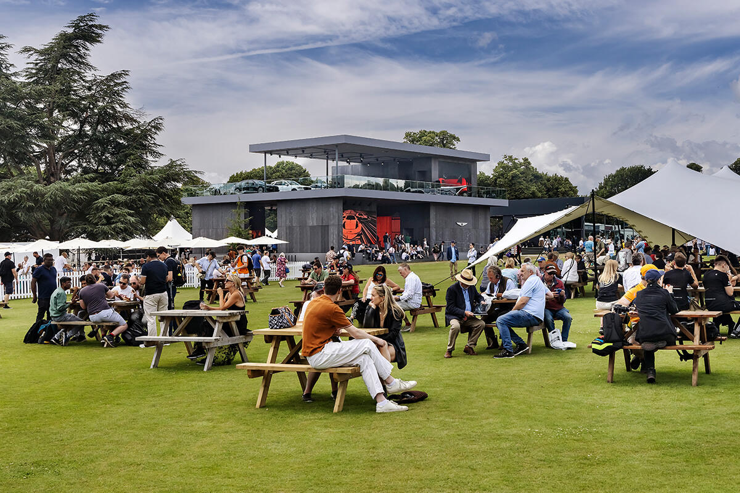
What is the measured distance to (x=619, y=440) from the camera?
602 centimetres

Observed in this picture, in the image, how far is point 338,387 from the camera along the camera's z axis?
24.5 ft

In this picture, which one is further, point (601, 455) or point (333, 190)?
point (333, 190)

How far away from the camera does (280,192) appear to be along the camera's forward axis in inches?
1992

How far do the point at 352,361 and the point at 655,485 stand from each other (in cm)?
328

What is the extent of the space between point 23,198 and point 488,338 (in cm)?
4155

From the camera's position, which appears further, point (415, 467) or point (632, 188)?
point (632, 188)

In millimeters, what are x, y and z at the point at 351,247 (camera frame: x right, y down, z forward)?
(-1261, 64, 49125)

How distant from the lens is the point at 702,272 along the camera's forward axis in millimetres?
22391

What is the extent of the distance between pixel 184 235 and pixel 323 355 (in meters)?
29.8

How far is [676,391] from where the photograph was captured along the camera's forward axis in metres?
7.98

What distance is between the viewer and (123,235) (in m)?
46.1

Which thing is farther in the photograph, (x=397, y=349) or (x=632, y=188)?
(x=632, y=188)

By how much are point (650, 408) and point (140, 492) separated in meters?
4.97

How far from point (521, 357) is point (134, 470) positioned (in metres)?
6.51

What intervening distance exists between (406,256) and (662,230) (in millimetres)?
27260

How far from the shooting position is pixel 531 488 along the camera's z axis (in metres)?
4.89

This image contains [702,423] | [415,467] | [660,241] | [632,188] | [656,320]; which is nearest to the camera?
[415,467]

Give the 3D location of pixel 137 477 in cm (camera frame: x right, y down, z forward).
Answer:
(-176, 175, 538)

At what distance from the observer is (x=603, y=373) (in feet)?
29.8

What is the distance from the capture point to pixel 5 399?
859 cm

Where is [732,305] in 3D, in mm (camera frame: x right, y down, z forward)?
(6036, 981, 11805)

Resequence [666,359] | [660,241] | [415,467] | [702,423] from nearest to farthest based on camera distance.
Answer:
[415,467]
[702,423]
[666,359]
[660,241]
